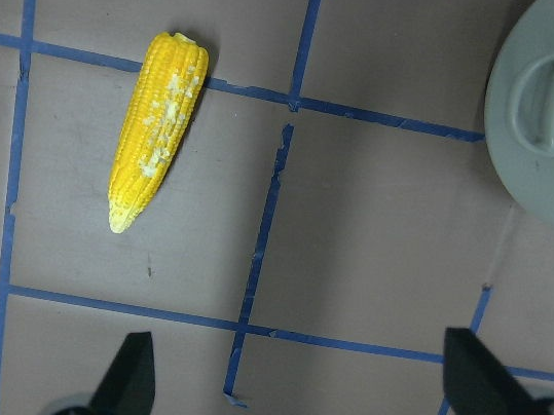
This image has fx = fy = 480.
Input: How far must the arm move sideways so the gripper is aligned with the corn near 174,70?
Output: 0.080 m to the left
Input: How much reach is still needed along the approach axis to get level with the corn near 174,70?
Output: 0.229 m
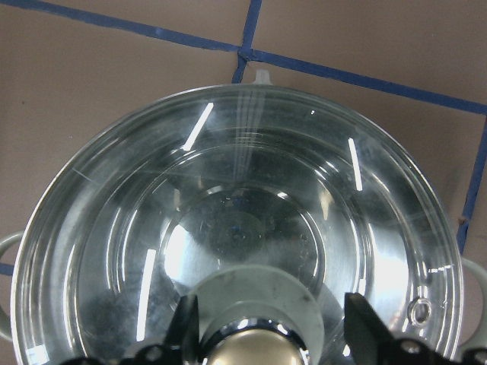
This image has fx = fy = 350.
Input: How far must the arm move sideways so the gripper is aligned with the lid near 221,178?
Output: 0.028 m to the left
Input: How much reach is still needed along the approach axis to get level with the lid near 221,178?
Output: 0.076 m
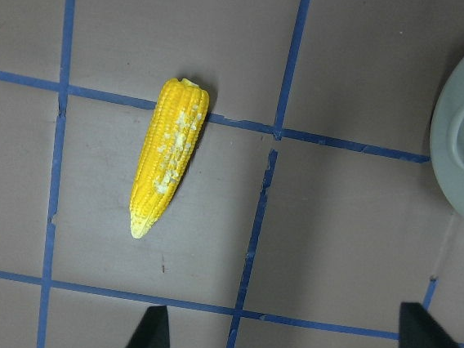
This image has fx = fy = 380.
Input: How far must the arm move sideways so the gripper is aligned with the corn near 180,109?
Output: 0.084 m to the left
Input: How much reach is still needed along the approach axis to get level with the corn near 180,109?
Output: 0.226 m
